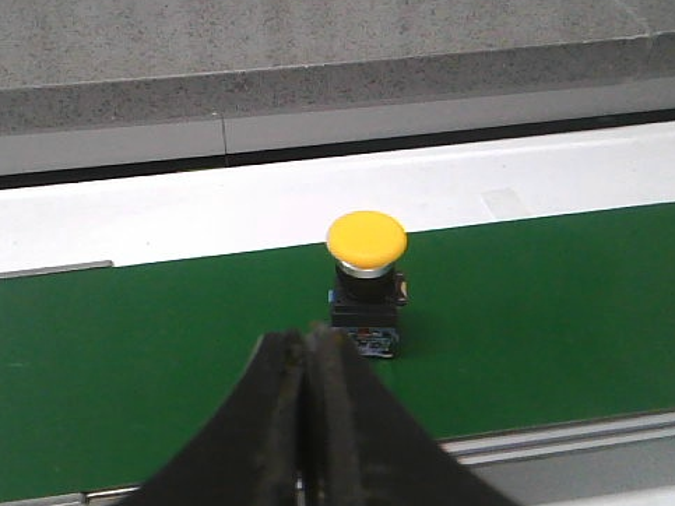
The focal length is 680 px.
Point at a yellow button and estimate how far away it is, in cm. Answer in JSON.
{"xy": [365, 239], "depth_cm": 32.6}
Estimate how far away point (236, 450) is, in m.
0.075
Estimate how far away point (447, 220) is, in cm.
56.1
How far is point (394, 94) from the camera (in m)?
0.596
